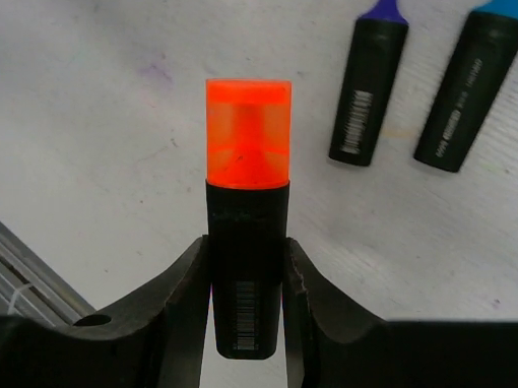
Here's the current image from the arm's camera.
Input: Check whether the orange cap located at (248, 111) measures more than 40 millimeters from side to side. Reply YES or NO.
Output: NO
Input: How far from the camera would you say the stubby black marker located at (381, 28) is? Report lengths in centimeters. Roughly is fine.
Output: Somewhere near 20 centimeters.
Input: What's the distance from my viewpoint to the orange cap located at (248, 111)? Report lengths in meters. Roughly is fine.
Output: 0.12 meters, roughly.
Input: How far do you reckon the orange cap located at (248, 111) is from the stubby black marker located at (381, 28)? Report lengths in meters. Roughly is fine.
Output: 0.12 meters
